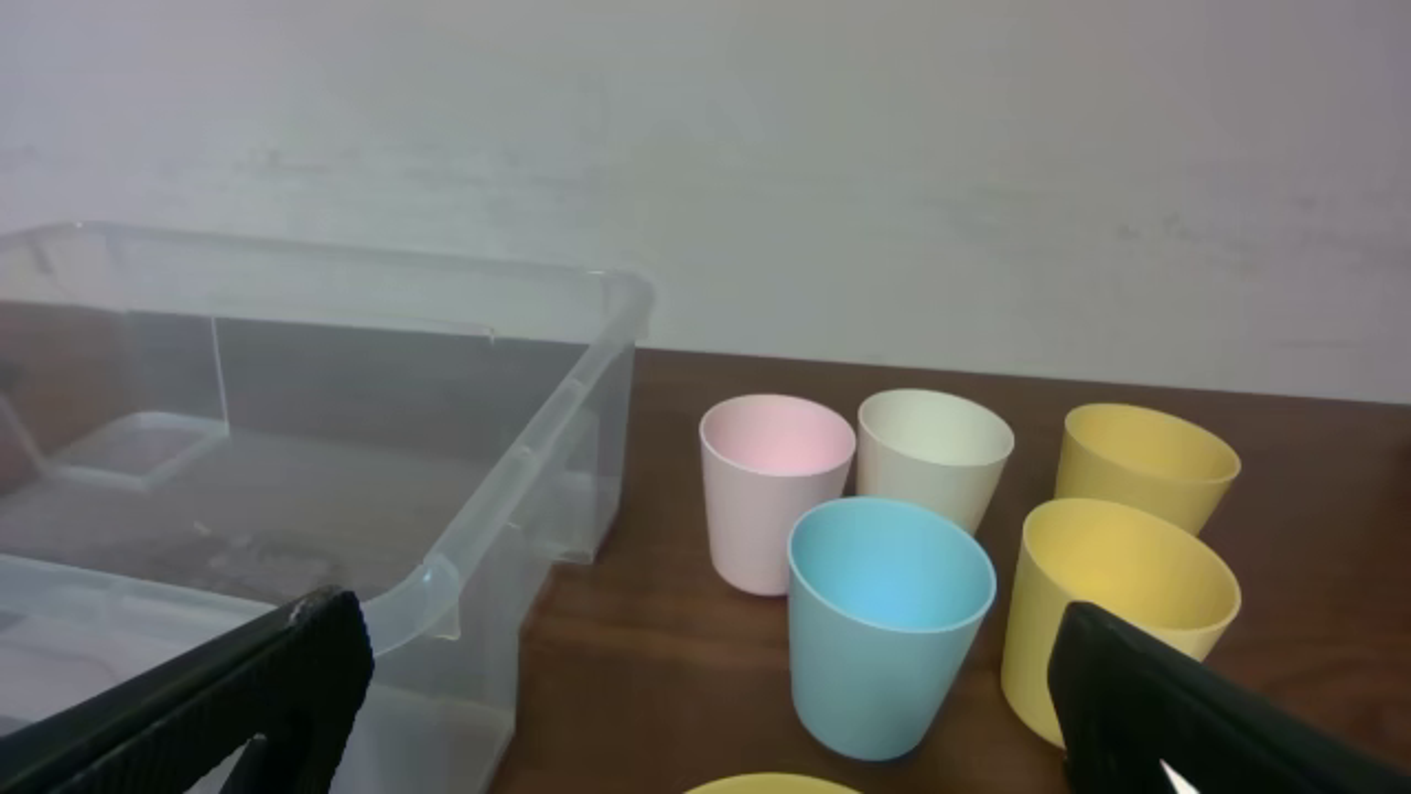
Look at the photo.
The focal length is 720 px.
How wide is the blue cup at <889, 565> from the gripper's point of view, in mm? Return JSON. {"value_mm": 68}
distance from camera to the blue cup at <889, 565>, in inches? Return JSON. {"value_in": 12.2}
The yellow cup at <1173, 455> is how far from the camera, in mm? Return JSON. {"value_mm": 376}
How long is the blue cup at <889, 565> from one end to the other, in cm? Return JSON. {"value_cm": 10.2}
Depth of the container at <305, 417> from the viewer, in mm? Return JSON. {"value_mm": 444}
